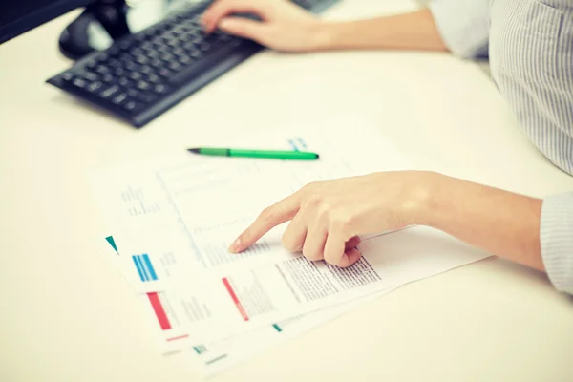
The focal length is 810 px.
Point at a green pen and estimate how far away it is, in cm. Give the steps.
Position in the image: (256, 153)
Endpoints: (187, 149), (318, 156)
Size in pixels = sqrt((318 - 187)^2 + (156 - 149)^2) = 131 px
Real size: about 13.5 cm
Depth = focal length * real size / size in pixels = 810 * 13.5 / 131 = 83.5 cm
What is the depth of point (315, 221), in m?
0.731
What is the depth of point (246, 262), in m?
0.732
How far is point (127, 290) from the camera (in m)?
0.706
